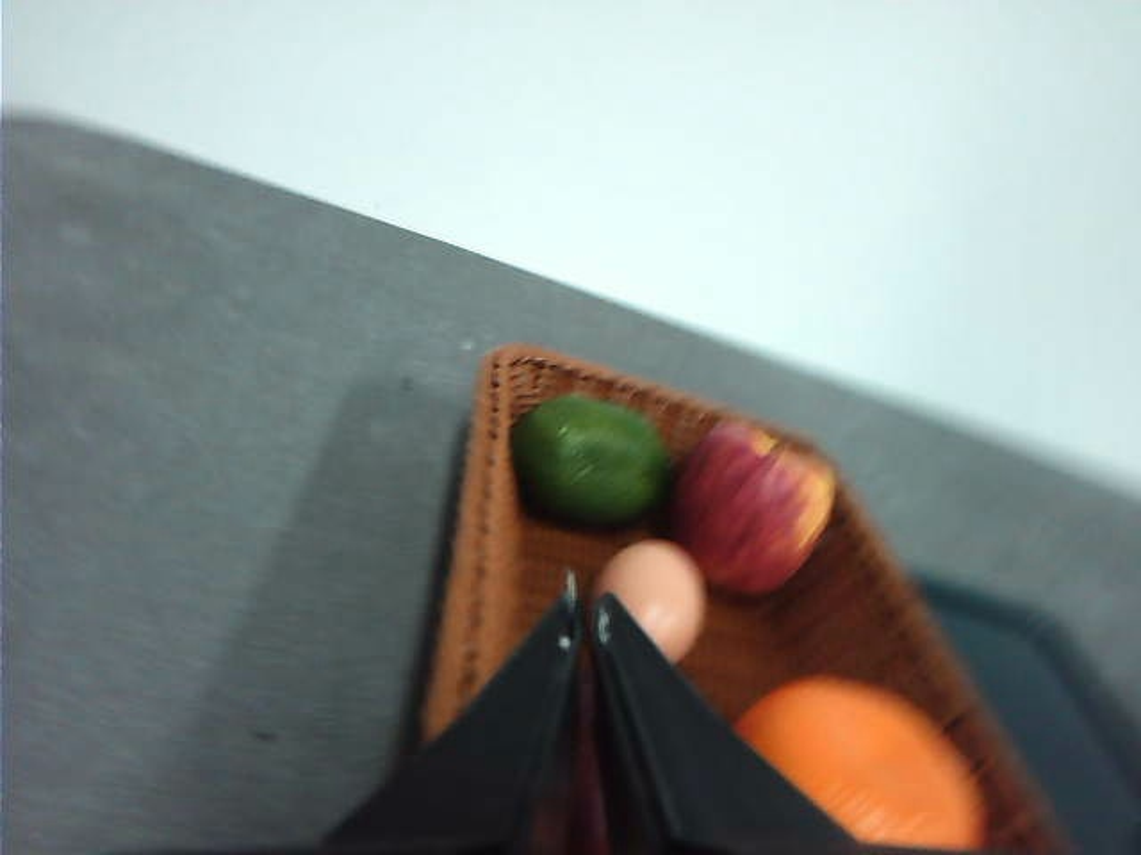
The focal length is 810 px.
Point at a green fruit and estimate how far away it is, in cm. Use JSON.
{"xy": [592, 462], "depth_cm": 35.9}
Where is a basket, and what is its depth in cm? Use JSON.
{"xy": [849, 615], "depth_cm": 35.4}
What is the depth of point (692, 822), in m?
0.071
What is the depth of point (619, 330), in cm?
68.9
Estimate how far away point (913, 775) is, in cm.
23.5
